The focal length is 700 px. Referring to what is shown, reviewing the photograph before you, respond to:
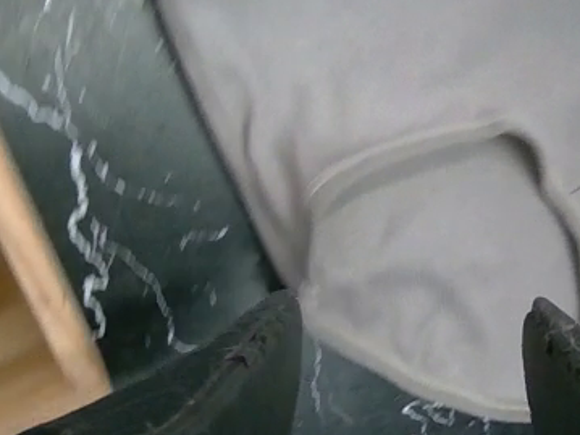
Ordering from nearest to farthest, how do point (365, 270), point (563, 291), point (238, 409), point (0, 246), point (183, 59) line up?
point (238, 409) → point (0, 246) → point (183, 59) → point (365, 270) → point (563, 291)

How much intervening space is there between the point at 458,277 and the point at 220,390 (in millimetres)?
156

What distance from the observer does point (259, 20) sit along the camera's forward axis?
20.3 cm

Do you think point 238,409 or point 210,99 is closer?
point 238,409

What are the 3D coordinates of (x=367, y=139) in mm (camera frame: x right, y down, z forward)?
(25, -24, 218)

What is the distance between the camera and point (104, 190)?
0.645ft

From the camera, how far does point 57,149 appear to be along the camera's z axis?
19.2 centimetres

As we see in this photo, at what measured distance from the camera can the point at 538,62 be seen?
235 millimetres

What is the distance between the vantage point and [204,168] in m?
0.20

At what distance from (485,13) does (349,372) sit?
12.7cm

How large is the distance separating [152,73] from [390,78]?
0.233 feet

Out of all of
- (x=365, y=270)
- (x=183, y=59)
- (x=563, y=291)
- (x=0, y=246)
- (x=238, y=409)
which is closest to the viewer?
(x=238, y=409)

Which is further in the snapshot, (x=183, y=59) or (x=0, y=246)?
(x=183, y=59)

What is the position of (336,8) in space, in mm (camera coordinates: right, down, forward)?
(14, -62, 210)

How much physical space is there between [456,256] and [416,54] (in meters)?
0.07

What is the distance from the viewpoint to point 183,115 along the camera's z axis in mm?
201

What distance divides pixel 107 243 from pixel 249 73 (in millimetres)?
61

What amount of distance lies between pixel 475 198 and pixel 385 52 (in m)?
0.06

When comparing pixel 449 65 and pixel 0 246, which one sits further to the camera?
pixel 449 65

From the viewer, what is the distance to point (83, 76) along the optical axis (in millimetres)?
191

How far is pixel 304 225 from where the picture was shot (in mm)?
216

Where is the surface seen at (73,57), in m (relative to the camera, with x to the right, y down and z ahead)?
(-0.054, -0.041, 0.190)

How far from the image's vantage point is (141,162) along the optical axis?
7.83 inches
